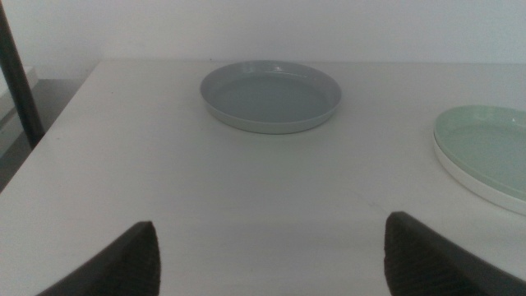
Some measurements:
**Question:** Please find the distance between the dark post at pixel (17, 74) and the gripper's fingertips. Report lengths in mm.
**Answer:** 384 millimeters

